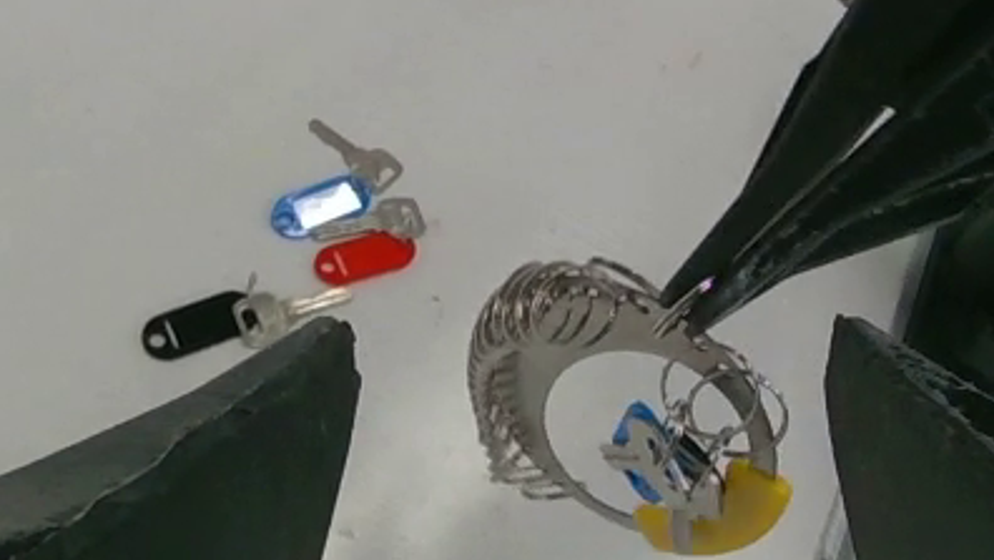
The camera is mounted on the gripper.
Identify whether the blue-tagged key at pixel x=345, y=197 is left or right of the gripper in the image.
Left
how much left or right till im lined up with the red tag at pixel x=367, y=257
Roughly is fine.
Left: 4 in
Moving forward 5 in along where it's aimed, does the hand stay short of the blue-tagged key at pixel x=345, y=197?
Yes
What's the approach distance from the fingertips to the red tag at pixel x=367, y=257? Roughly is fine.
8 in
